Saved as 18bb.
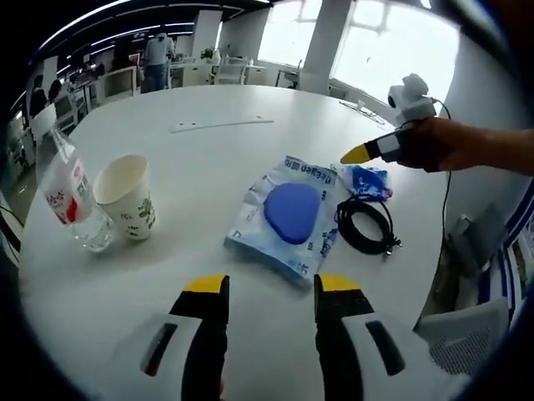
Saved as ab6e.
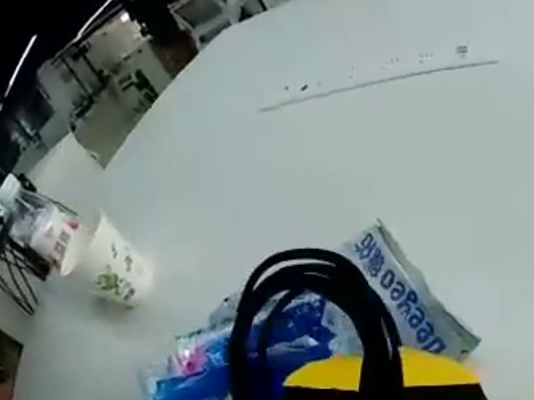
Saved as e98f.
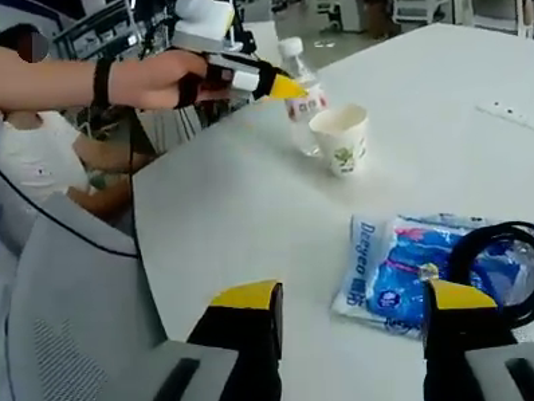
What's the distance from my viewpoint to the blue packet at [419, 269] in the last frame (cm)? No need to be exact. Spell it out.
twenty-one centimetres

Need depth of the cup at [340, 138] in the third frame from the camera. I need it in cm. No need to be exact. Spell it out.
thirty-one centimetres

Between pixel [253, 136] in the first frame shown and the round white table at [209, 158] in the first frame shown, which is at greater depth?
pixel [253, 136] in the first frame shown

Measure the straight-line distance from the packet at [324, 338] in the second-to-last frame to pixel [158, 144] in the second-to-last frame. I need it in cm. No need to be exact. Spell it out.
fifty-three centimetres

